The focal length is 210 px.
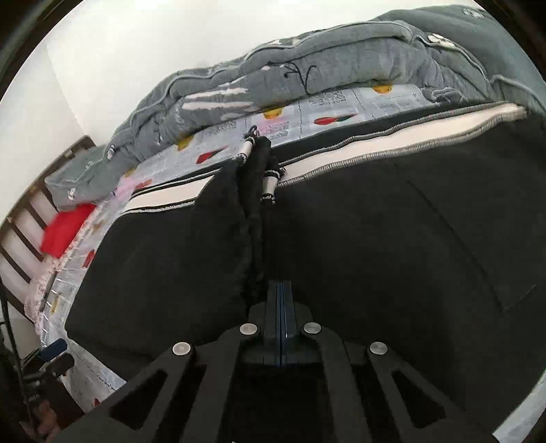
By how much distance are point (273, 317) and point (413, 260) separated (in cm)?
8.2

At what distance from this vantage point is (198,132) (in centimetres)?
50.0

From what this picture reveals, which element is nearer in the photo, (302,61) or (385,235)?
(385,235)

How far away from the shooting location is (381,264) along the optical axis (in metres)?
0.107

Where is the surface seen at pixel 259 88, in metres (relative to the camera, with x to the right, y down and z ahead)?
(-0.030, -0.282, 0.386)

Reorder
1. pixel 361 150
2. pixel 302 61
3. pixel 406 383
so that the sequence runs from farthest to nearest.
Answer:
pixel 302 61 > pixel 361 150 > pixel 406 383

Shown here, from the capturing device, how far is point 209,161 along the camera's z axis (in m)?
0.371

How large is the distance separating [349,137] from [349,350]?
202 millimetres

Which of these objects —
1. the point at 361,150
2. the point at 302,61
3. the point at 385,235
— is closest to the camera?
the point at 385,235

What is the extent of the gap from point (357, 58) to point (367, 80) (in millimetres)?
58

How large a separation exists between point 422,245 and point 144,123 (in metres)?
0.751

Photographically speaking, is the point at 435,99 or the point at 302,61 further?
the point at 302,61

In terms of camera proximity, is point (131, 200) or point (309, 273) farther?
point (131, 200)

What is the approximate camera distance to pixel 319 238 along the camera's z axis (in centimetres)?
13.6

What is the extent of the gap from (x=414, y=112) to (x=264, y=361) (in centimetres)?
27.1

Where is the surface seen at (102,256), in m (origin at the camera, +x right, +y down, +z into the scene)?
(-0.222, 0.041, 0.208)

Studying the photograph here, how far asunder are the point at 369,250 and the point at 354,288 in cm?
2.5

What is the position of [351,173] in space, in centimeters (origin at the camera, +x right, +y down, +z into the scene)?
(6.5, -4.0, 16.5)

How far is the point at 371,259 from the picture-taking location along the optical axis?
0.112 meters

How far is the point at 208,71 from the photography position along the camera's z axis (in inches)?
17.90

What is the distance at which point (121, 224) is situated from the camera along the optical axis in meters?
0.235

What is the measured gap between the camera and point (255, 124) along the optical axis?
426 mm

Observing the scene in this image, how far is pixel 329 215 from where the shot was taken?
144 millimetres
